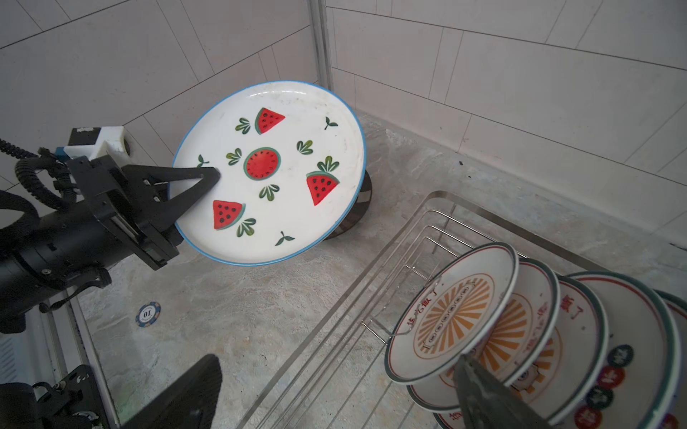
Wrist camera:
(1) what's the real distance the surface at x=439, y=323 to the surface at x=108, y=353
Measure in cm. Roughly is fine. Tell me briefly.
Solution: Straight-line distance, the surface at x=439, y=323 to the surface at x=108, y=353: 50 centimetres.
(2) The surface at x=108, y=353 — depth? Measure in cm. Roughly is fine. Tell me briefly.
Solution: Relative to the camera, the surface at x=108, y=353 sits at a depth of 39 centimetres.
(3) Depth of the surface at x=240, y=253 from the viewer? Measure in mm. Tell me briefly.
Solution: Along the camera's viewing axis, the surface at x=240, y=253 is 226 millimetres out.
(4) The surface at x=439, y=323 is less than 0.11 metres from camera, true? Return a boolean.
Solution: false
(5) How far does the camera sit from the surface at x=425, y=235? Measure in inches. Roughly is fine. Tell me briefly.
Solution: From where the picture was taken, the surface at x=425, y=235 is about 17 inches away.
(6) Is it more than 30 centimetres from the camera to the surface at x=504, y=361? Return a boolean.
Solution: false
